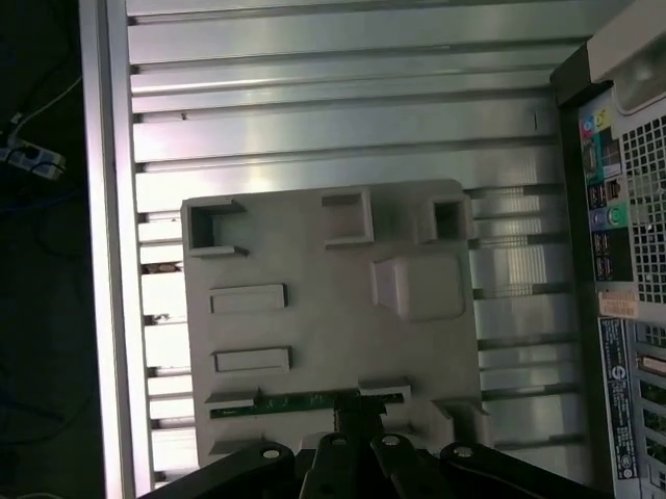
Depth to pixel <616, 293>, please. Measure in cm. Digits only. 28.6
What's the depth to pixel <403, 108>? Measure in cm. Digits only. 32.7
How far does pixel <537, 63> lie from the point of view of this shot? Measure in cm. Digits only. 33.1
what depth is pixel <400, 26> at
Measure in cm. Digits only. 33.0
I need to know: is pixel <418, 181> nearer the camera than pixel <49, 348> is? yep
